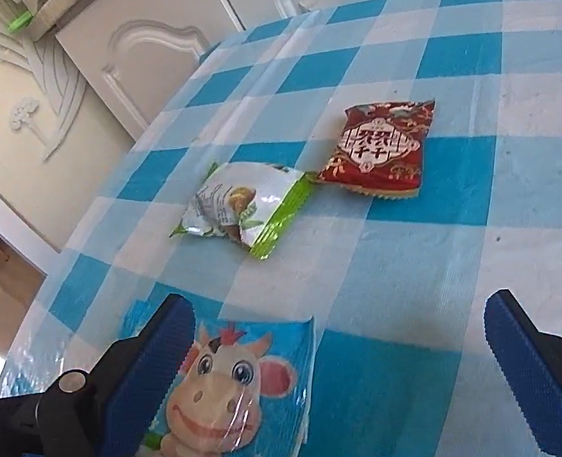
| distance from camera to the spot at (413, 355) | 133 mm |
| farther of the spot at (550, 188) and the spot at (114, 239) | The spot at (114, 239) |
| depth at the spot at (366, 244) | 172 mm |
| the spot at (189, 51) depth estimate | 501 mm |
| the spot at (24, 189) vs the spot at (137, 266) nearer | The spot at (137, 266) |
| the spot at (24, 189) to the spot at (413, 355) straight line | 771 mm |
